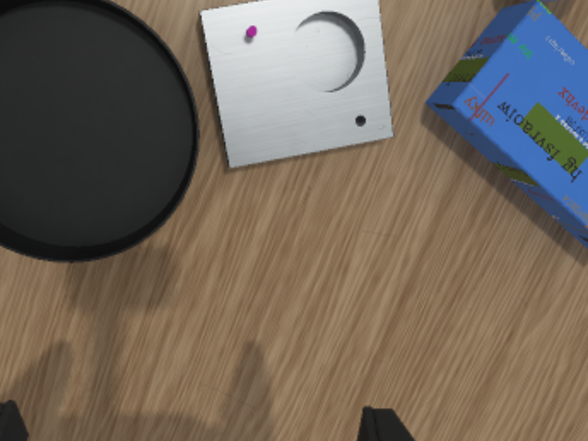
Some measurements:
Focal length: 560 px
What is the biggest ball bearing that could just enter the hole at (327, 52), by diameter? approx. 3.4 cm
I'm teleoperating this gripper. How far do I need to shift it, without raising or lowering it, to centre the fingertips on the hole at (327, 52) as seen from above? approx. 11.0 cm
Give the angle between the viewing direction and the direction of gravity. approx. 17 degrees
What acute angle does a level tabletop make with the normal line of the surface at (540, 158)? approx. 90 degrees
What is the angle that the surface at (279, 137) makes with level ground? approx. 0 degrees
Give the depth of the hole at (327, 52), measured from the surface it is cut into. approx. 1.1 cm
